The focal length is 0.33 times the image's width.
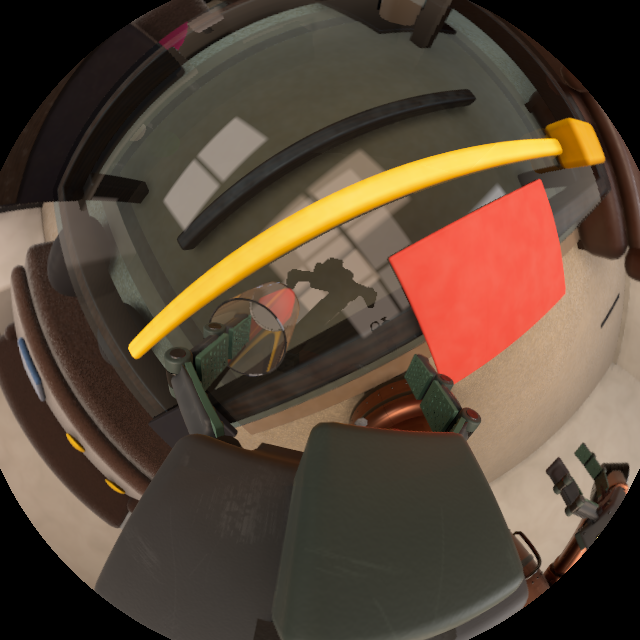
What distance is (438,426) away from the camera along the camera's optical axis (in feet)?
0.35

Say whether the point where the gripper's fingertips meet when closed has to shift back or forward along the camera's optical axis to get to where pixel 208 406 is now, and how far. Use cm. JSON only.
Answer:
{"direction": "back", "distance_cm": 10.1}

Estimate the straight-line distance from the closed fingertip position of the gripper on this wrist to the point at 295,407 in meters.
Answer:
0.82

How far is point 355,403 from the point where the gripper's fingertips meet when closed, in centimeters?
81.6

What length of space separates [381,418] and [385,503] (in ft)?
2.54

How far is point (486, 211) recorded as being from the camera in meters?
0.20

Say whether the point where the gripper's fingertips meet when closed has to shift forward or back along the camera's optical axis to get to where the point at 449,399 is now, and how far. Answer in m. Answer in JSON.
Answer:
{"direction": "back", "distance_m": 0.061}

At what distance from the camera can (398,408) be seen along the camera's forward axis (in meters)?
0.67

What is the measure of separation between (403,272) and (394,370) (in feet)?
2.13

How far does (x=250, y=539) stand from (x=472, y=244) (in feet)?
1.08

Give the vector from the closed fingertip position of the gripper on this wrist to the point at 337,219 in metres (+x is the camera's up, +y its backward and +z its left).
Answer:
(0.132, -0.042, -0.009)

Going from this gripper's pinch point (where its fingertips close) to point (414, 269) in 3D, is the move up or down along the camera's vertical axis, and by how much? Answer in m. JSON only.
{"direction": "up", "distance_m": 0.086}

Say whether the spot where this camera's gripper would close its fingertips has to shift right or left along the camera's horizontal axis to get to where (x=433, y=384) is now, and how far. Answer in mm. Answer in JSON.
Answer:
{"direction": "right", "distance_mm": 68}

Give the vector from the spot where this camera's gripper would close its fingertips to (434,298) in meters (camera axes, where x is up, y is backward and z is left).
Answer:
(0.052, -0.082, -0.141)

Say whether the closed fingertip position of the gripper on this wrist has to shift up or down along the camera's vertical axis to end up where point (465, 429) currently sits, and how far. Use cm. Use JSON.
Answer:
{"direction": "down", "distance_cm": 3.9}

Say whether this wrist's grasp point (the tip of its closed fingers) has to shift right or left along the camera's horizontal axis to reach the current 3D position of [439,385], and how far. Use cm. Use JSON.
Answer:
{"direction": "right", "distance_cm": 7.1}

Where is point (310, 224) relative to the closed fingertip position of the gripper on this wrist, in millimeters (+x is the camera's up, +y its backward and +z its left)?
(126, -43, 21)

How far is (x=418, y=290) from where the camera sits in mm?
251

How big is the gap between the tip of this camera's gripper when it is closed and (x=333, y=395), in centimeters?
75.2

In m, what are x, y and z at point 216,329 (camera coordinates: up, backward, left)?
(-0.006, -0.126, 0.067)
